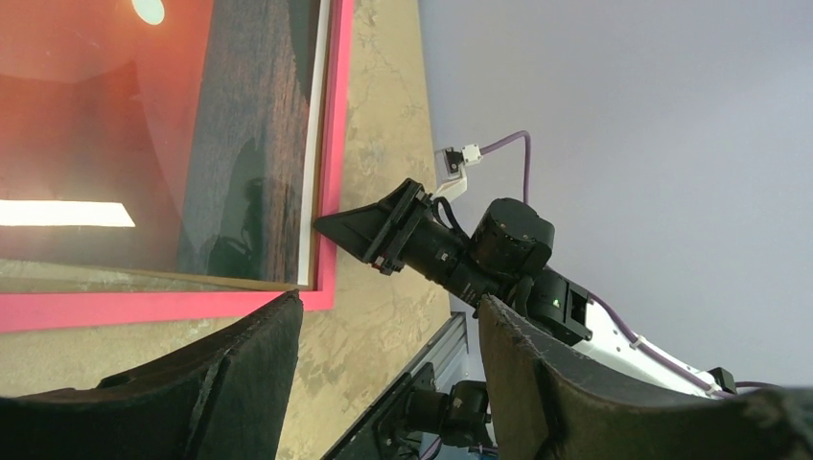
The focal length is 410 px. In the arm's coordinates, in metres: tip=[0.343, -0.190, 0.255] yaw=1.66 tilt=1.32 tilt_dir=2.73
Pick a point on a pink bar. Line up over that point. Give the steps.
Pink bar: pixel (32, 311)
Where the gripper would land: (62, 301)
Error right in the picture ≈ -0.014 m
Error up in the picture ≈ -0.007 m
Picture right, in the arm's axes = (cos(yaw), sin(yaw)) = (cos(1.66), sin(1.66)) = (-0.089, 0.996)
Picture up, in the arm's axes = (-sin(yaw), cos(yaw)) = (-0.996, -0.089)
Move = error right × picture right + error up × picture up = -0.014 × (-0.089, 0.996) + (-0.007) × (-0.996, -0.089) = (0.008, -0.013) m
Target = tip + move = (0.343, -0.190) + (0.008, -0.013) = (0.351, -0.203) m
Length of the move = √(0.008² + (-0.013)²) = 0.015 m
Lined up already (within 0.02 m)? 0.015 < 0.02, so yes
